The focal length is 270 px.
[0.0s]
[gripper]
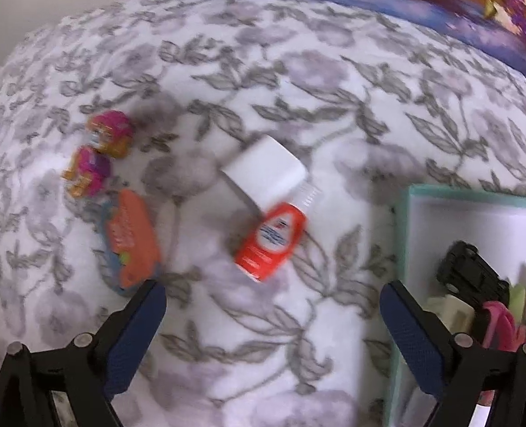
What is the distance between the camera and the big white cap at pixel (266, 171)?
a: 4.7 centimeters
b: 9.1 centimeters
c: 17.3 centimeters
c
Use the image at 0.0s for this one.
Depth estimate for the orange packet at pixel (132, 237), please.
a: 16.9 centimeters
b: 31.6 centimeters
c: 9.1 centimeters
a
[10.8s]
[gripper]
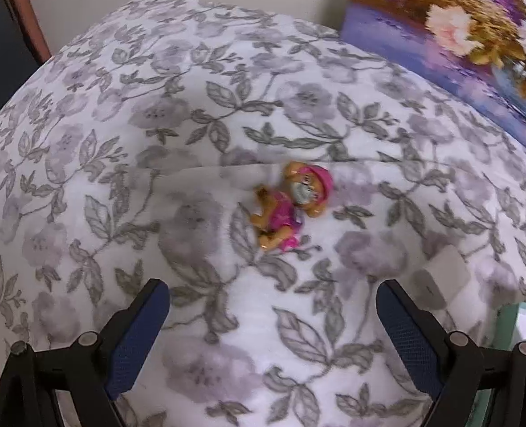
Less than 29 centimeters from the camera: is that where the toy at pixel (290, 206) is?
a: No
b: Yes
b
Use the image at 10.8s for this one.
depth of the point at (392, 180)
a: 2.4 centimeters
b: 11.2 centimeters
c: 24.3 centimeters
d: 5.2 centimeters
c
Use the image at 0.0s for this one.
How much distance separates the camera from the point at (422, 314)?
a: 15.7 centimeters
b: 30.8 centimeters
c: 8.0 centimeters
c
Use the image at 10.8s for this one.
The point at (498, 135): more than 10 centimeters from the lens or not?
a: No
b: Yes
b
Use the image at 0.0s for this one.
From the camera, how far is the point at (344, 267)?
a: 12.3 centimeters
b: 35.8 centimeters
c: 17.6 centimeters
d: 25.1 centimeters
c
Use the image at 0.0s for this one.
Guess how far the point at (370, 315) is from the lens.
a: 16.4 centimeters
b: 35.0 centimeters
a
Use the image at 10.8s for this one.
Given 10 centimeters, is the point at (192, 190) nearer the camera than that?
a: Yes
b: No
b
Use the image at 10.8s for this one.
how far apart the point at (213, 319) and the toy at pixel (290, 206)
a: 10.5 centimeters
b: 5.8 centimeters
a
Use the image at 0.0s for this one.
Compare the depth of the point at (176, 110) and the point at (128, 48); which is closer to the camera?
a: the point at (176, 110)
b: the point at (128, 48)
a
